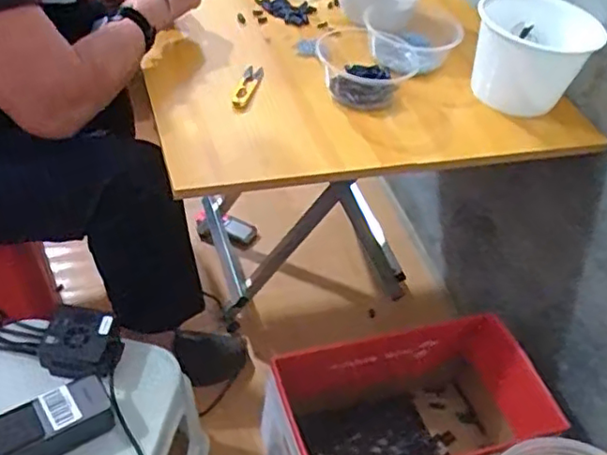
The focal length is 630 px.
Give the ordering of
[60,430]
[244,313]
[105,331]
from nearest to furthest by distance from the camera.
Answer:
[60,430] → [105,331] → [244,313]

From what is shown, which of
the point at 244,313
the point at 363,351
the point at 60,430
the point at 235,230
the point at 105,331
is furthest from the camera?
the point at 235,230

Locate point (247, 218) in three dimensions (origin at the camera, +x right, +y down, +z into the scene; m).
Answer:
(-0.122, -0.020, 1.368)

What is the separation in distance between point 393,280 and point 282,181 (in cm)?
58.0

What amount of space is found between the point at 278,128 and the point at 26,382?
1.447ft

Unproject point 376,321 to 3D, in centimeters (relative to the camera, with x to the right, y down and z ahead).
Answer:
(14.7, 18.8, 126.6)

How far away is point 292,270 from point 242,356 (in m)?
0.216

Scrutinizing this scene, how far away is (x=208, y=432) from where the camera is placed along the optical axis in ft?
3.378

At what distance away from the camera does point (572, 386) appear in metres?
0.993

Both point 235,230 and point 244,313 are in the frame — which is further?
point 235,230

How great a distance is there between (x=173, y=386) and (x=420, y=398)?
49.1cm

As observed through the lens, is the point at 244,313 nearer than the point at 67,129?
No

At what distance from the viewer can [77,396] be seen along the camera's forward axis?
711mm

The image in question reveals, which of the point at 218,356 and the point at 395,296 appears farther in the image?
the point at 395,296

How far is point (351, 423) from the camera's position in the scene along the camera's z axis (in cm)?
107.0

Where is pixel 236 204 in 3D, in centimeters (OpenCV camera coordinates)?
(-14.3, -5.0, 135.2)

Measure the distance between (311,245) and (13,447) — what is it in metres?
0.782

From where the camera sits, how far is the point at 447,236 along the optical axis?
1307 millimetres

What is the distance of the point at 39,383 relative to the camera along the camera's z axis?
2.512 ft

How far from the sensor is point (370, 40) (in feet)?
3.062

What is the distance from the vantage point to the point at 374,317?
1.267m

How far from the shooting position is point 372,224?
1.325m

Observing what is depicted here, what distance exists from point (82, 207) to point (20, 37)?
23.1 cm
